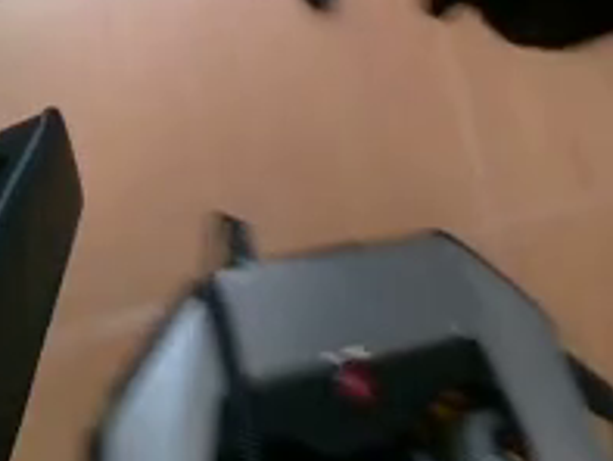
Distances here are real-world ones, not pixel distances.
straight-line distance point (x=340, y=285) to point (x=608, y=241)	0.5 metres
straight-line distance point (x=564, y=281) to point (x=222, y=397)	0.5 metres
straight-line distance point (x=266, y=372) to point (x=272, y=79)	0.4 metres
more distant of point (x=272, y=79) / point (x=340, y=285)	point (x=272, y=79)
